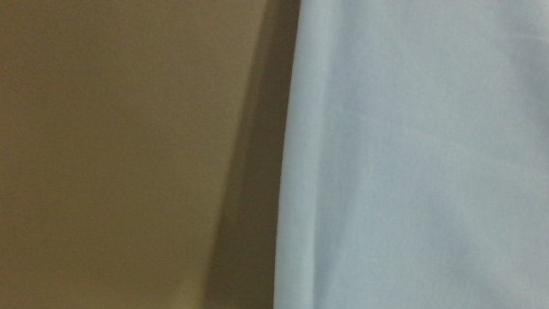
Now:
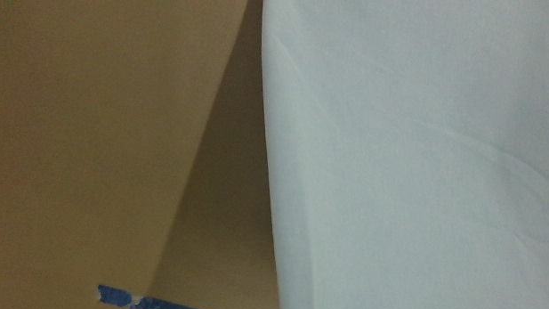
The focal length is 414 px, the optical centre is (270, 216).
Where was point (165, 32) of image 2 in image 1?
out of view
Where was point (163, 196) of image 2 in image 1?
[48, 200]
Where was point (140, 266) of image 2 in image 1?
[0, 306]
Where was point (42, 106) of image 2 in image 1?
out of view
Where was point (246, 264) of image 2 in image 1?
out of view
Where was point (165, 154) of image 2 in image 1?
[58, 136]
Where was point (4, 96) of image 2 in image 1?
out of view
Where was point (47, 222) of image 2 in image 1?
out of view
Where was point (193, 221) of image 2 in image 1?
[93, 244]
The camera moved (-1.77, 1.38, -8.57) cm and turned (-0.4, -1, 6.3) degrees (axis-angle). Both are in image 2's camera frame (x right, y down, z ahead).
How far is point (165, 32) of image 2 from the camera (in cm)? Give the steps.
In image 1: out of view, so can't triangulate
Estimated depth ~ 23.3 cm
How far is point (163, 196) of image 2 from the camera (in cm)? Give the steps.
In image 1: (48, 200)
Lens distortion: small
Without the rotation = (48, 200) rotated by (0.4, 1, -6.3) degrees = (57, 221)
Parallax in x = 57 - 163 = -106 px
Pixels from centre = 57 - 270 = -213 px
Depth = (focal length * move right - pixels from centre * move ahead) / parallax = (414 * (-1.77) - (-213) * (-8.57)) / (-106) = (-732.78 - 1825.41) / (-106) = -2558.19 / (-106) = 24.1 cm
